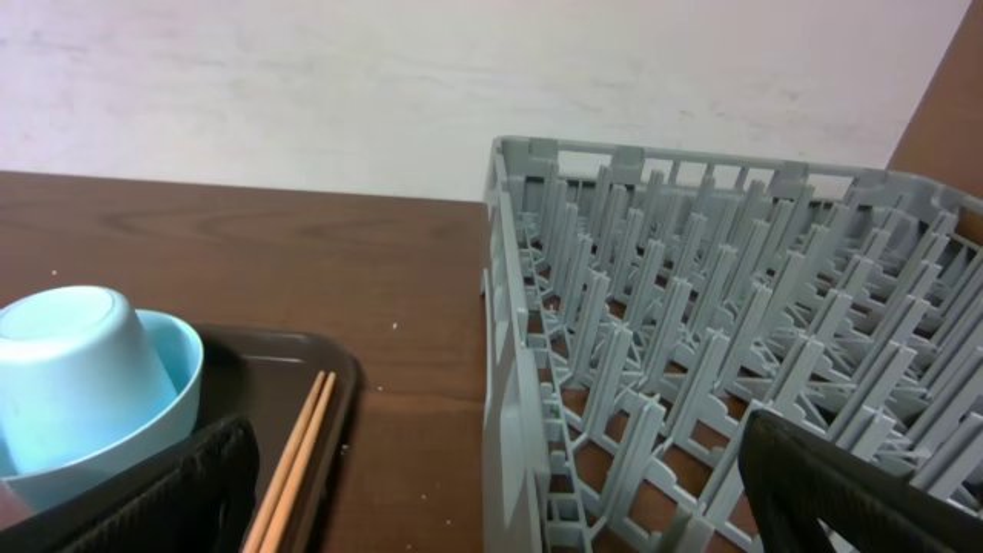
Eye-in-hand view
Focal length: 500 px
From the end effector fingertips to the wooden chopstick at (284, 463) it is 0.214 meters.
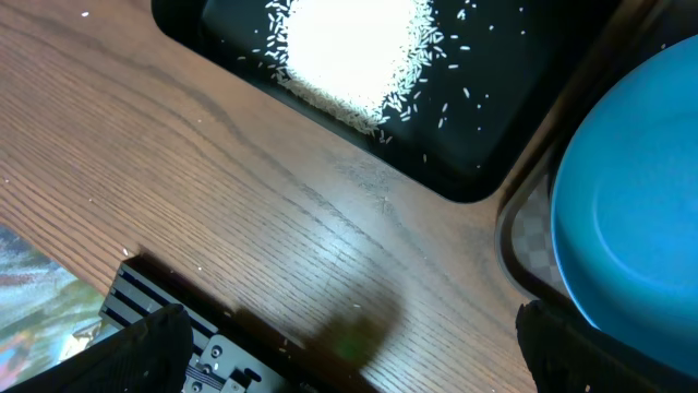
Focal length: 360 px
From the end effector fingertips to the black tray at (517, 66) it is 0.224 meters.
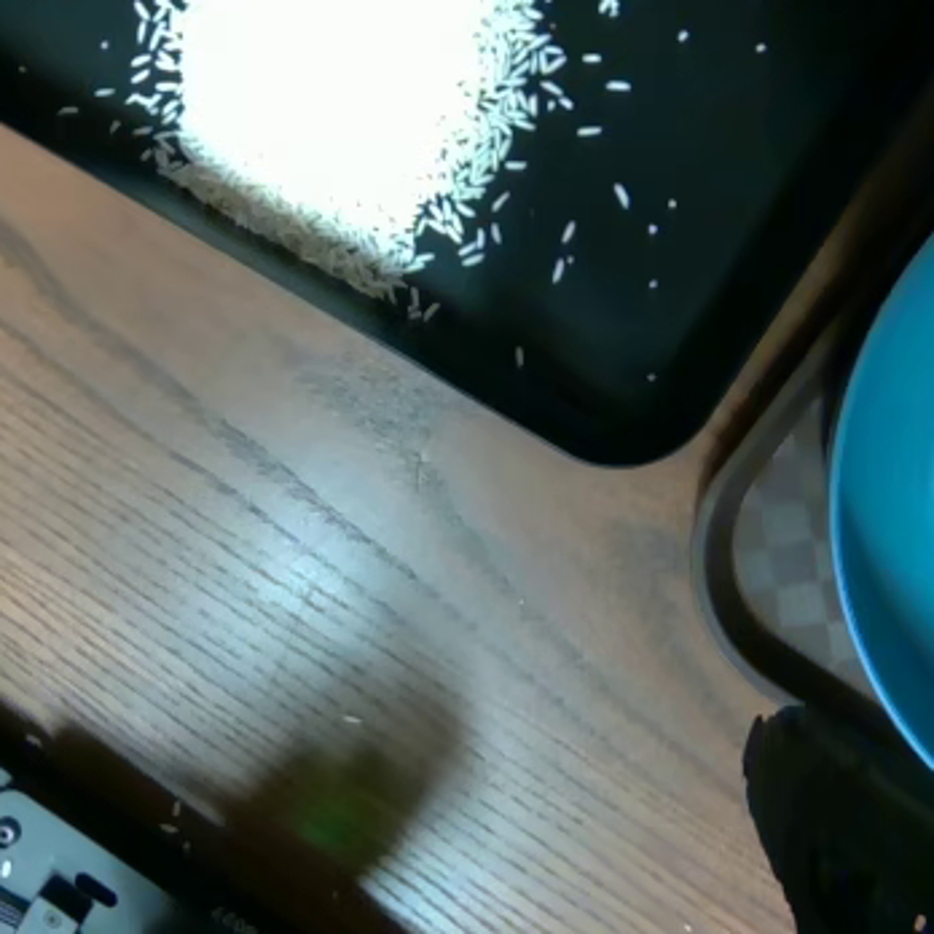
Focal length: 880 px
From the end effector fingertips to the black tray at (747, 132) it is 0.223 meters.
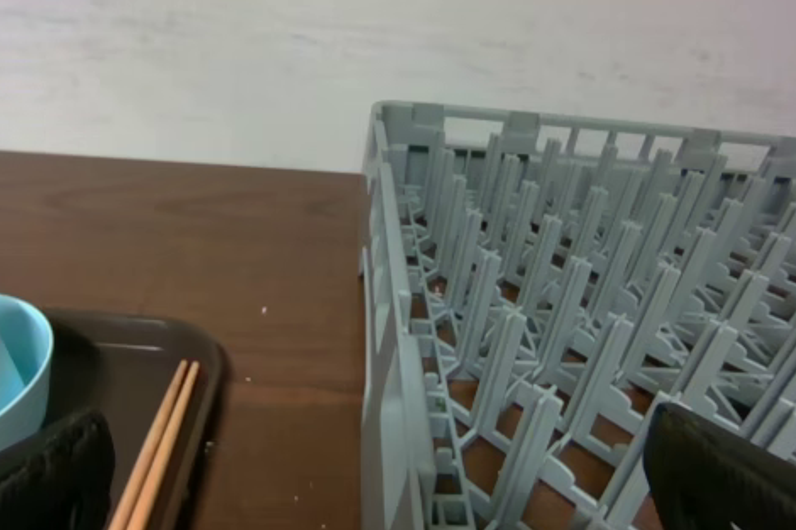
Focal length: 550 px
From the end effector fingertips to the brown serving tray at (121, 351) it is 0.292 meters.
